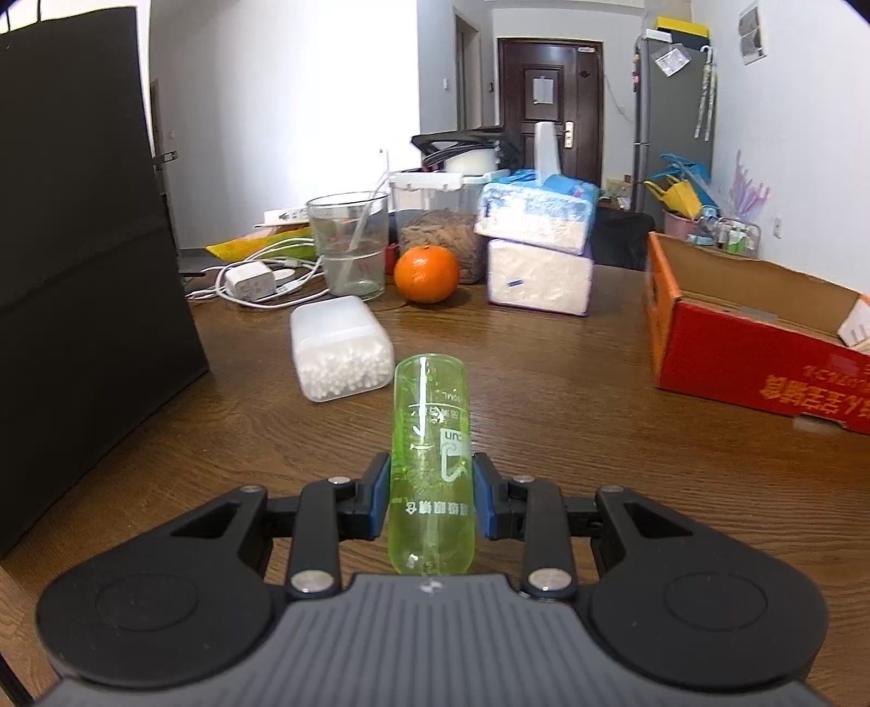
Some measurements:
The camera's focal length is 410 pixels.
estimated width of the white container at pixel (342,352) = 0.065 meters
